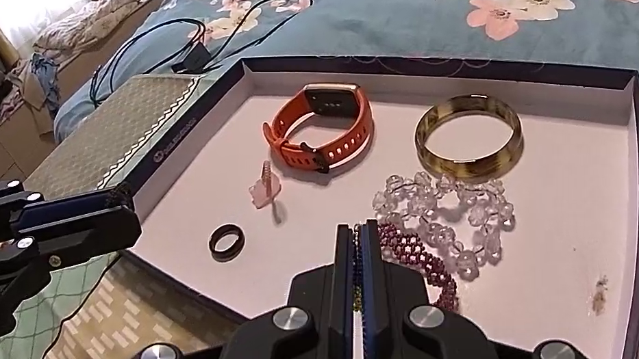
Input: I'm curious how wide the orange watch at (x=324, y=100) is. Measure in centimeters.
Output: approximately 6.6 centimeters
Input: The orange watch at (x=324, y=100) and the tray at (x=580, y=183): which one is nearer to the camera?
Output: the tray
